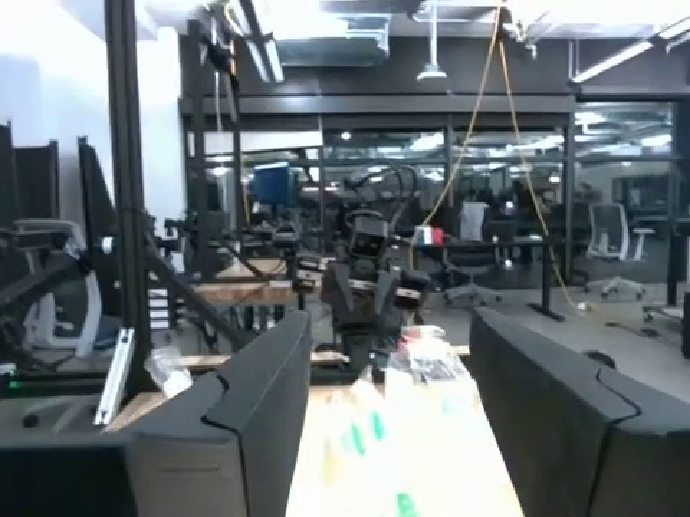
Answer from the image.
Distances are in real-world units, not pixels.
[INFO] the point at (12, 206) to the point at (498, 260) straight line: 4.19 metres.
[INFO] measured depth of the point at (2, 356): 0.77 metres.
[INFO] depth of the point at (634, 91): 5.03 metres.
